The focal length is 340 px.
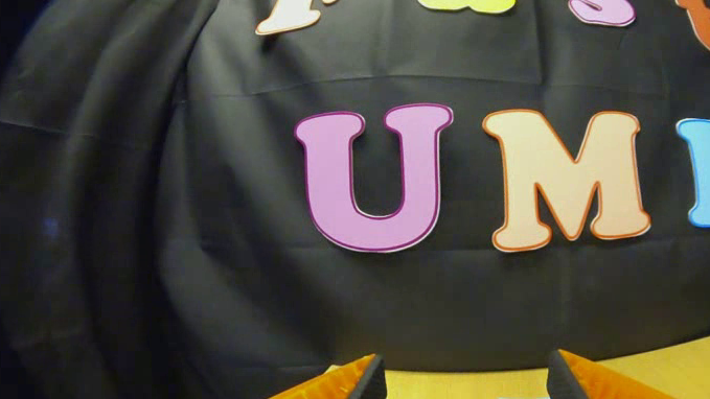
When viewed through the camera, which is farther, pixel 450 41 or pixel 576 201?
pixel 450 41

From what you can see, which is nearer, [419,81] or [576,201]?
[576,201]

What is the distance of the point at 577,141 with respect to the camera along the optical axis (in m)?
0.505

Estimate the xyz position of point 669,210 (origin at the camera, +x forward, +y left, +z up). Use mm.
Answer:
(432, -597, -19)

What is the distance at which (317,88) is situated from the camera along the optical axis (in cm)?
68.3

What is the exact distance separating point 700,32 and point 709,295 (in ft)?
2.603

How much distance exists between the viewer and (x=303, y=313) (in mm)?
670

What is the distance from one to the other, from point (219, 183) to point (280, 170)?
169 mm

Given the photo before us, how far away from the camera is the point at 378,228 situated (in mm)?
614

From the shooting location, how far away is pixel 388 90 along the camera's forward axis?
0.632m

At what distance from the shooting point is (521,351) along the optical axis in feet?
1.808

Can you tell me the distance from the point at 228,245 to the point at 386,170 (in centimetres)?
39.6

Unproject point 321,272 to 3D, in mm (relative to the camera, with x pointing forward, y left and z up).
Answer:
(647, 71, -159)

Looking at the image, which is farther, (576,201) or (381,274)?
(381,274)

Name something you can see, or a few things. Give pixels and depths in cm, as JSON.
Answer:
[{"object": "black cloth wall", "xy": [480, 294], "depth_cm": 56.8}]

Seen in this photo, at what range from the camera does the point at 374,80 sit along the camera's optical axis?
2.114ft

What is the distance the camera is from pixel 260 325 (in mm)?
693

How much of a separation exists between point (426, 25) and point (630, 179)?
1.858ft
